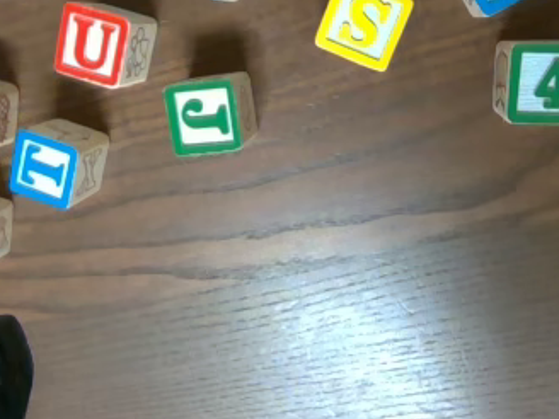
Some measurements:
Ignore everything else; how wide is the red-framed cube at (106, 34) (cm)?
About 3.8 cm across.
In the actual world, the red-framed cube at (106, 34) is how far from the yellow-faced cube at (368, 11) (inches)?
That's roughly 4.2 in.
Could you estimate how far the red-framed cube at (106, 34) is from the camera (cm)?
22.8 cm, roughly.
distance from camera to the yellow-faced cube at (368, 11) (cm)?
It's 20.9 cm away.
